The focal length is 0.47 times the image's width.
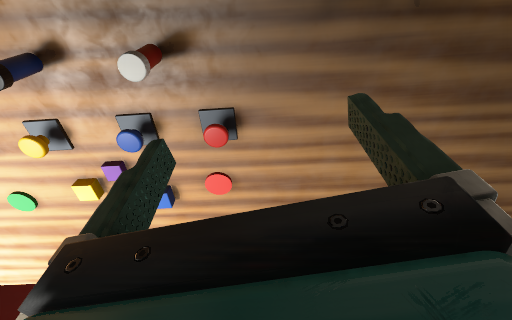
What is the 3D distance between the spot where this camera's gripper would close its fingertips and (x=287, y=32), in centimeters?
25.8

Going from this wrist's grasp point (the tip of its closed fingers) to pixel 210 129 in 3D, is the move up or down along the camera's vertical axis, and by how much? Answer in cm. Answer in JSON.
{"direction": "up", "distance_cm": 3.0}

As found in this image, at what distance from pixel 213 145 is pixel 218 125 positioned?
0.035 m

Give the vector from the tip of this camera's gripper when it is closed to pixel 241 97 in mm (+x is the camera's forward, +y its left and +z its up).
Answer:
(250, 23, 84)

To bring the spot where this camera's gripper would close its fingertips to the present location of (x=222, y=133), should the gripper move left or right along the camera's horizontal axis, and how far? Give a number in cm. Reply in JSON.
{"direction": "left", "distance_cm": 5.2}

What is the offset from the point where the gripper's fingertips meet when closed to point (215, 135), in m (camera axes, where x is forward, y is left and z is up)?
(0.237, 0.063, 0.021)

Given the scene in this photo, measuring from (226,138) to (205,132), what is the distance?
3.4cm

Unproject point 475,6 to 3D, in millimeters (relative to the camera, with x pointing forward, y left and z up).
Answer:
(332, -293, 205)

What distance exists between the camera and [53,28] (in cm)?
34.2

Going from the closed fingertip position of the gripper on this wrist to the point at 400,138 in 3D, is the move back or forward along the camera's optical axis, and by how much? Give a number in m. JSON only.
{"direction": "back", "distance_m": 0.055}

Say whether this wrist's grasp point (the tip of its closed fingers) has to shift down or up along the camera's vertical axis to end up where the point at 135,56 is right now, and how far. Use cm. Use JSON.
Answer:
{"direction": "up", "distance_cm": 10.5}

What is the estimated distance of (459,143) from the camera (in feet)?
1.496

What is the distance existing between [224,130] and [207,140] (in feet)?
0.108

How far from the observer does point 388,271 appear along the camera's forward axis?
0.047 metres

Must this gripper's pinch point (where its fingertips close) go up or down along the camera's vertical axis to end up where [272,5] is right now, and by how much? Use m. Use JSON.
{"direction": "up", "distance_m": 0.188}

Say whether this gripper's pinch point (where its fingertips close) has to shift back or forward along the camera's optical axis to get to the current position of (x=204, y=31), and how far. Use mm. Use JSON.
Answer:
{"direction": "forward", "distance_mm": 194}

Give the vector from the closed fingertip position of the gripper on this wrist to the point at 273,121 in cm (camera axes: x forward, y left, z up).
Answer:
(27.5, -3.1, 4.9)

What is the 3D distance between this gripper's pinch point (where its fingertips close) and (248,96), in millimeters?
264

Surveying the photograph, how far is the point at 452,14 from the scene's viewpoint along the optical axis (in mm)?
337

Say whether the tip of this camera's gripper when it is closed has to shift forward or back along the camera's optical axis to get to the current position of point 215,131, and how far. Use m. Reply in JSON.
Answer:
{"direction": "forward", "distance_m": 0.233}
